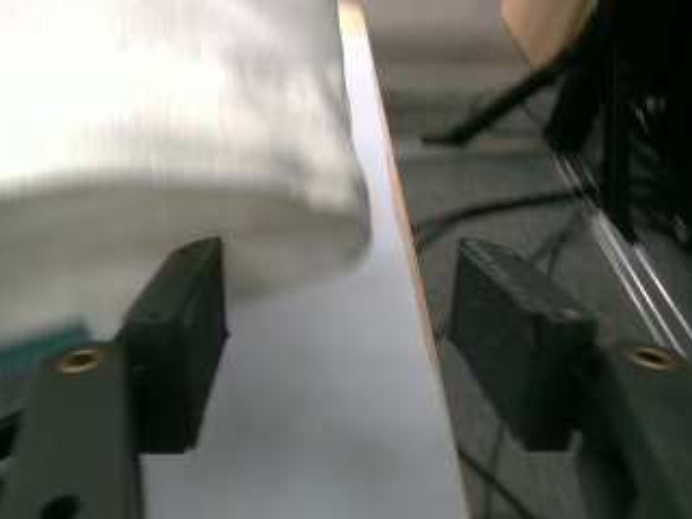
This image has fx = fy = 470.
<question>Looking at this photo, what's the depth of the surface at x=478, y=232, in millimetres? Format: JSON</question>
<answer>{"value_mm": 1185}</answer>
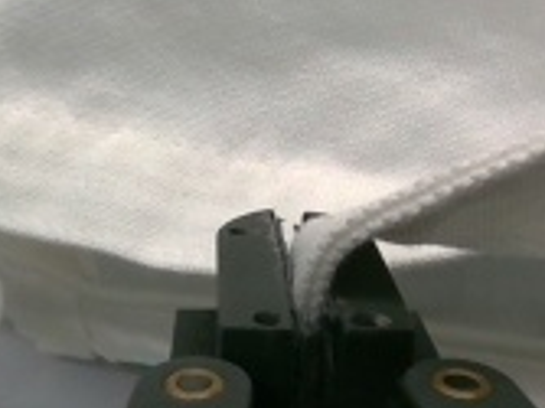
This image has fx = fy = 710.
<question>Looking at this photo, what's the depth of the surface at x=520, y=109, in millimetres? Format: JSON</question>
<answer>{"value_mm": 140}</answer>
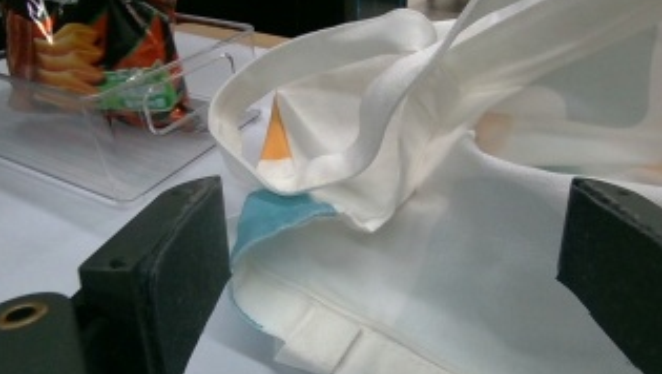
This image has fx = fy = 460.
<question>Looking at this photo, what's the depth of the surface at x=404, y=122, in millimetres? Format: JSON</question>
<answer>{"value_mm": 257}</answer>
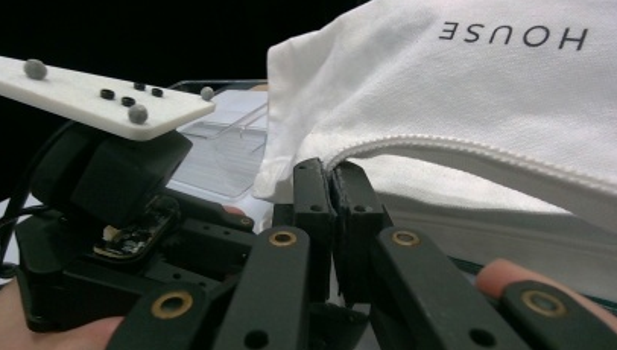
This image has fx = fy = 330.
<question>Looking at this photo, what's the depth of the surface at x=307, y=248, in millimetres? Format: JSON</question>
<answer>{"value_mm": 68}</answer>
